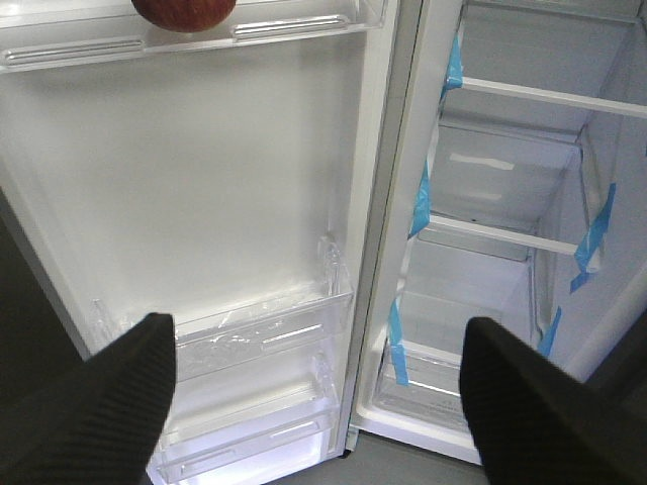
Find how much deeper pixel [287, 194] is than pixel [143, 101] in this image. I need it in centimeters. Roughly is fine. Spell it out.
thirteen centimetres
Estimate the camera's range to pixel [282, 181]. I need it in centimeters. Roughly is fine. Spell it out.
fifty-two centimetres
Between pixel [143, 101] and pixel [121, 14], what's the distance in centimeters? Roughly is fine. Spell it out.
nine centimetres
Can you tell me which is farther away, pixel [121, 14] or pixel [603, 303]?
pixel [603, 303]
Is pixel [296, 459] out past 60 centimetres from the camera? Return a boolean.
true
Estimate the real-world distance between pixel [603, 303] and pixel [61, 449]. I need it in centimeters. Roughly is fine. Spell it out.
eighty-three centimetres
